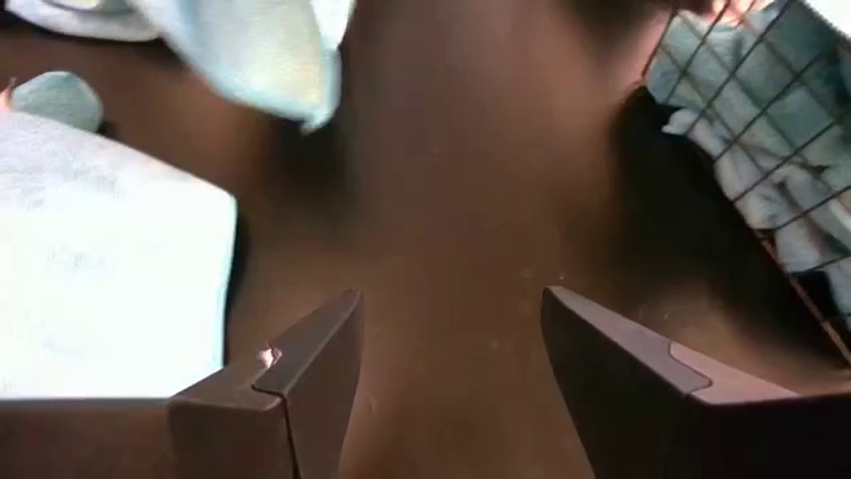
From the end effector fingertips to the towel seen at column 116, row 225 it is 184 mm.
